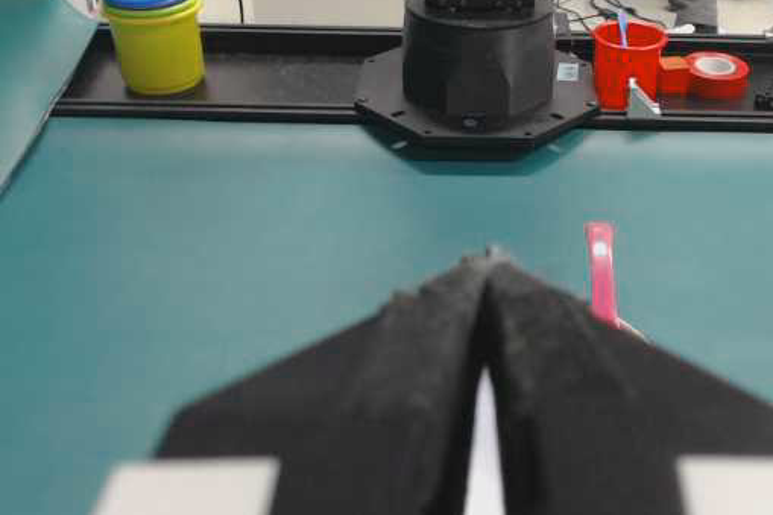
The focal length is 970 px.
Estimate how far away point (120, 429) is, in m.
0.488
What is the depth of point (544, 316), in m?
0.095
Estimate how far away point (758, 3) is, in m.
3.134
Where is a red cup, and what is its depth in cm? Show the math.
Location: (635, 60)
Edges: (594, 65), (658, 65)
Size in the image = 658 - 594 = 64 px
Actual size ≈ 5.2 cm
Depth = focal length × actual size / size in the image = 970 × 5.2 / 64 = 78.8 cm
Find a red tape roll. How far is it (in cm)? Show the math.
Location: (717, 75)
Edges: (690, 75), (747, 75)
Size in the image = 747 - 690 = 57 px
Actual size ≈ 4.9 cm
Depth = focal length × actual size / size in the image = 970 × 4.9 / 57 = 83.4 cm
